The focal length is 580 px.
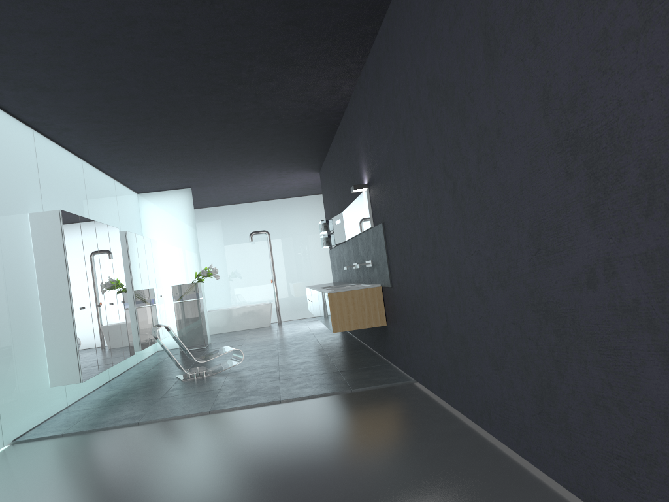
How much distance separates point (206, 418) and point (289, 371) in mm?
2292

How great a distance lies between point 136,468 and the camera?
4.66 metres

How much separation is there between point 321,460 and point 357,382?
2648 mm

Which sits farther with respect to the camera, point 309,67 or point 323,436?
point 309,67

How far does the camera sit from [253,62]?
651cm

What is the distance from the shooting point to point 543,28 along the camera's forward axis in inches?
109

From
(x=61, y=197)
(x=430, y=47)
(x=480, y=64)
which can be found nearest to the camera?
(x=480, y=64)

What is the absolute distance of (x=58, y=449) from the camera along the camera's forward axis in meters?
5.62

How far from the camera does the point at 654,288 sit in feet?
7.19

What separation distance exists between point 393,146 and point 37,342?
4893 mm

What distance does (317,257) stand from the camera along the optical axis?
18022 millimetres

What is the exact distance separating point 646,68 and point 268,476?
3.34 metres

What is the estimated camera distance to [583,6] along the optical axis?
2.42m

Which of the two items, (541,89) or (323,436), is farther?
(323,436)

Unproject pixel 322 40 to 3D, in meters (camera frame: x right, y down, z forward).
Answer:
(-0.13, -2.37, 6.14)

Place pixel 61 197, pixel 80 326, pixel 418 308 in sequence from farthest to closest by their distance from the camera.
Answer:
pixel 61 197
pixel 80 326
pixel 418 308

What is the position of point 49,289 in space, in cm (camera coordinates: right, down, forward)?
(-361, 33, 733)

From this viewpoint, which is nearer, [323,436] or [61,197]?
[323,436]

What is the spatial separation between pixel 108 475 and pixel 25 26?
3.84m

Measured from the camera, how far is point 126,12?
4.99m

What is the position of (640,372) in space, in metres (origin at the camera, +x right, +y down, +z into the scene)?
(1.24, 0.44, 2.35)

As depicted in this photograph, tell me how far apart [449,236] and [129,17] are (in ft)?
11.1

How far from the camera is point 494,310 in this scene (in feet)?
12.7
